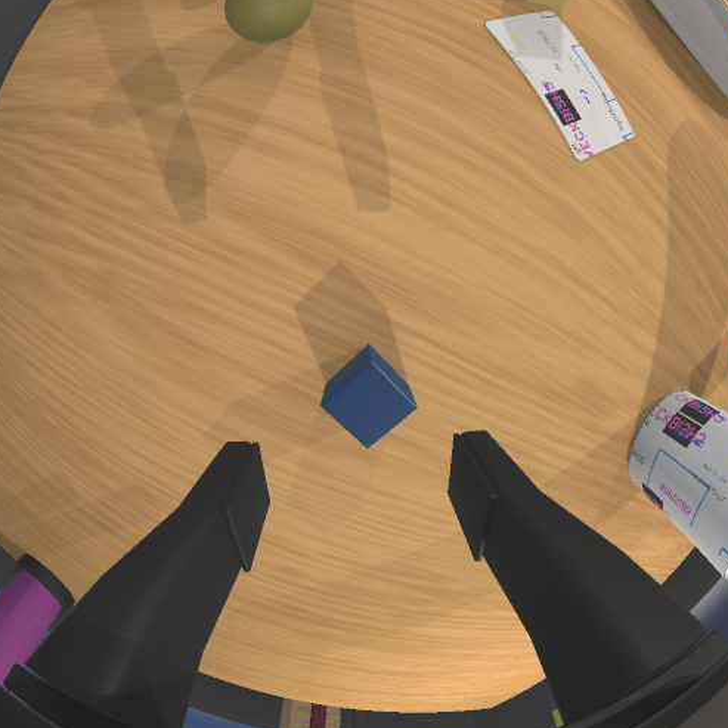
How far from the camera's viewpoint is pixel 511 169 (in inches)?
4.86

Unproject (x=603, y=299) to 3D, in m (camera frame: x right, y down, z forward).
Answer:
(0.122, -0.032, 0.141)

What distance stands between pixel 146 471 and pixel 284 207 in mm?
165

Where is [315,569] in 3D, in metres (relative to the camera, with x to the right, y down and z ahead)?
(-0.030, 0.131, 0.188)

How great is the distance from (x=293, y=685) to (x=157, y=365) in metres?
0.391

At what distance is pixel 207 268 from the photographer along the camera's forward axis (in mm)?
134

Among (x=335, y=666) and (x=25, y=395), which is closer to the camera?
(x=25, y=395)

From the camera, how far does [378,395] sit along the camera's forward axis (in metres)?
0.125

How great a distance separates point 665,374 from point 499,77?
194mm

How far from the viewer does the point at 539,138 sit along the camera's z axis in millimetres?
118

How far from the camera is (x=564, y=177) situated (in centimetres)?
12.4

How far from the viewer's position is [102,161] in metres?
0.114

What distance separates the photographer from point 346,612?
0.670 ft

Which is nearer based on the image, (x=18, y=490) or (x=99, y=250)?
(x=99, y=250)

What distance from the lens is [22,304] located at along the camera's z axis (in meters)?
0.133

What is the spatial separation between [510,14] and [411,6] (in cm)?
5.4

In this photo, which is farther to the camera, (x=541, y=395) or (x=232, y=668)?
(x=232, y=668)

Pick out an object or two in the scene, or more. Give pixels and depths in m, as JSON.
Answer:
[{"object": "card", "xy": [564, 81], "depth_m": 0.107}, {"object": "ball", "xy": [268, 5], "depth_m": 0.072}, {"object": "cube", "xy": [368, 397], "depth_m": 0.125}, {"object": "can", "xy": [694, 471], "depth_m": 0.111}]
